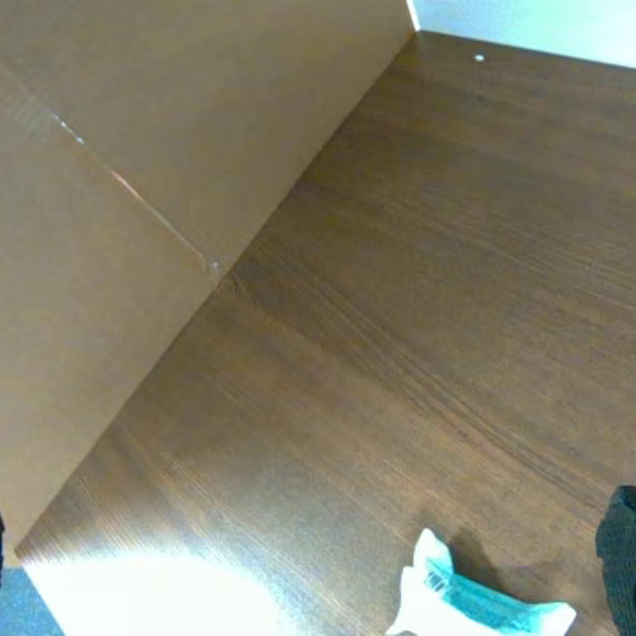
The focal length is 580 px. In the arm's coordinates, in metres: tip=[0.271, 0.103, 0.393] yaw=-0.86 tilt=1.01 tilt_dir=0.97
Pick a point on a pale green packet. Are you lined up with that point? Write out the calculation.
Pale green packet: at (449, 608)
Going straight down, the gripper lands at: (524, 608)
Gap right in the image: about -0.050 m
Gap up in the image: about -0.001 m
Image right, in the arm's axes = (cos(yaw), sin(yaw)) = (cos(-0.86), sin(-0.86)) = (0.652, -0.758)
Image up, in the arm's axes = (-sin(yaw), cos(yaw)) = (0.758, 0.652)
Move = gap right * image right + gap up * image up = -0.050 * (0.652, -0.758) + (-0.001) * (0.758, 0.652) = (-0.033, 0.037) m
New position = tip + move = (0.271, 0.103) + (-0.033, 0.037) = (0.238, 0.140) m
Length of the move = sqrt((-0.033)^2 + 0.037^2) = 0.050 m
Lined up (within 0.02 m)? 0.050 >= 0.02, so no
